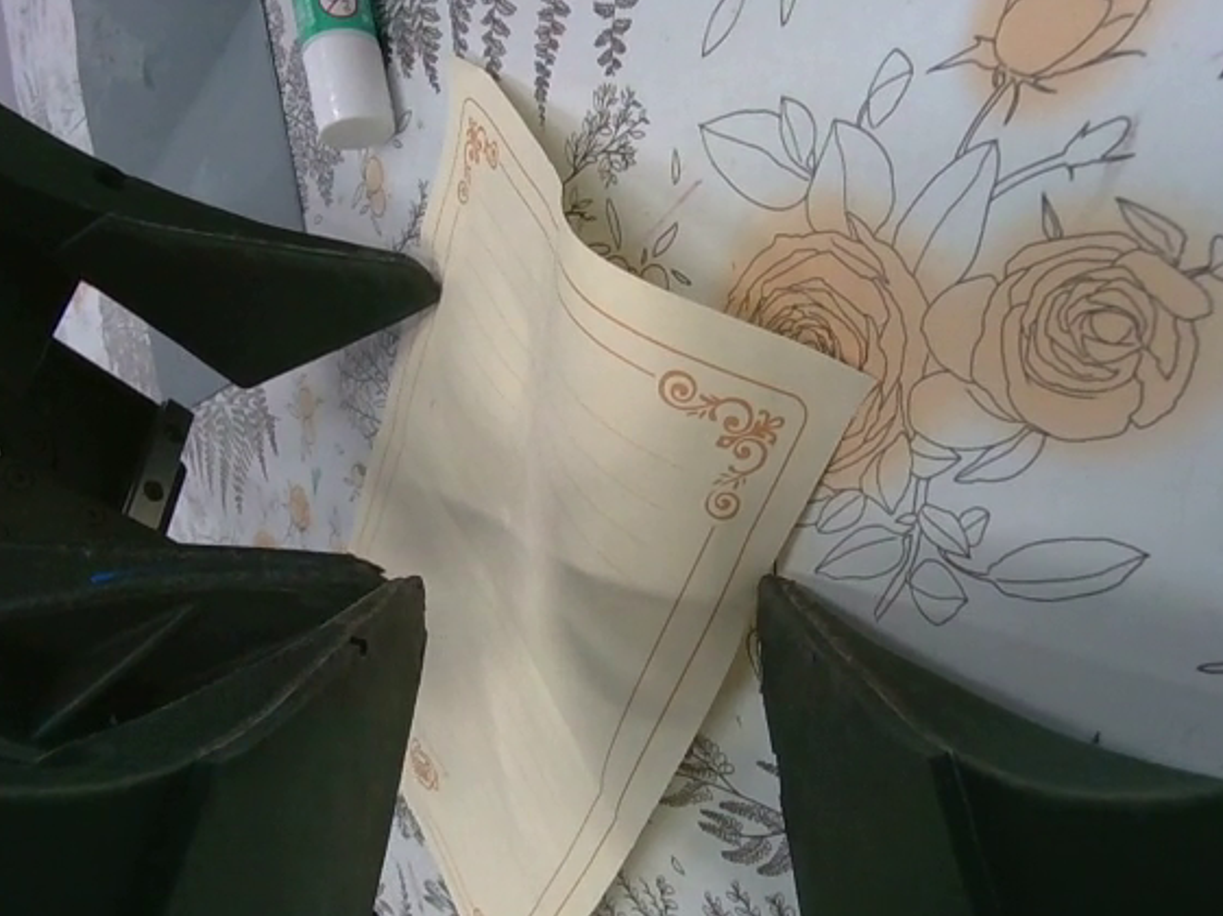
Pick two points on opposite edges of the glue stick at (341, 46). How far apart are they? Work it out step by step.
Actual span ≈ 1.9 cm
Opposite edges: (303, 54), (378, 39)
Apparent span = √((378 - 303)² + (54 - 39)²) = 76 px
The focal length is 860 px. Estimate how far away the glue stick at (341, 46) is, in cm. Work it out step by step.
Depth = focal length · actual span / apparent span = 860 · 1.9 / 76 = 21.5 cm
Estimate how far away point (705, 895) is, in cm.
18.0
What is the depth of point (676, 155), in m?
0.15
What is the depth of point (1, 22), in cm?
66.3
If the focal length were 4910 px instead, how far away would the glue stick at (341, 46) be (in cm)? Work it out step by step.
Depth = focal length · actual span / apparent span = 4910 · 1.9 / 76 = 122.8 cm
